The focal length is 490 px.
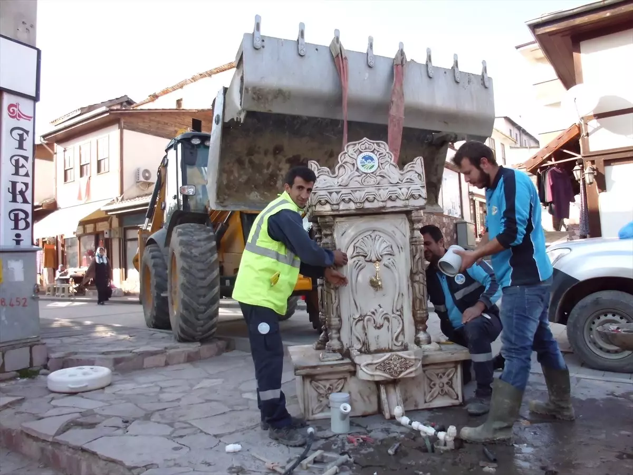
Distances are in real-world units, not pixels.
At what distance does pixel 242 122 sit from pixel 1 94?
221cm

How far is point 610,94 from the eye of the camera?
843 centimetres

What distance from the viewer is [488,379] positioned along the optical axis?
3.21m

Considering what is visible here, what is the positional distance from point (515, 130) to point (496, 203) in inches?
1268

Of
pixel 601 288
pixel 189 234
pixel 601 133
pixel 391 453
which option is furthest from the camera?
pixel 601 133

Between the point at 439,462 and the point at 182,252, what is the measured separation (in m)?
3.31

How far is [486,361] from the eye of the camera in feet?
10.5

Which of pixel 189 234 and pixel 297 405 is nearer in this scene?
pixel 297 405

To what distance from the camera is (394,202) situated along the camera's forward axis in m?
3.11

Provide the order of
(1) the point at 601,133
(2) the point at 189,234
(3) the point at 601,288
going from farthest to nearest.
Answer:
1. (1) the point at 601,133
2. (2) the point at 189,234
3. (3) the point at 601,288

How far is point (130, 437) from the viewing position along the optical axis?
2.84 meters

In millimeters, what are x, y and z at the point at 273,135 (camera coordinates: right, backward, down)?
(-440, -4984, -1039)

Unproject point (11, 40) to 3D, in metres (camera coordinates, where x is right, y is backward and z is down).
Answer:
(-2.81, -4.50, -1.81)

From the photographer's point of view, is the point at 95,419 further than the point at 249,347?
No

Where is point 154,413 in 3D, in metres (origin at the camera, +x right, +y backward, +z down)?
(-1.11, -3.33, 1.20)

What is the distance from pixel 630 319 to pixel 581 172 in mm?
5689

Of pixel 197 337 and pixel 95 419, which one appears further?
pixel 197 337

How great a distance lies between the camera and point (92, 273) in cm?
1292

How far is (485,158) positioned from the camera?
2777mm

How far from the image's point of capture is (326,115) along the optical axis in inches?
179

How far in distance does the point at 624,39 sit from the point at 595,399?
24.7 feet

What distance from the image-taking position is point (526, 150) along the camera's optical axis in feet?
88.6

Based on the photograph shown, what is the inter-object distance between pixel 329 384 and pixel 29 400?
2.40 meters
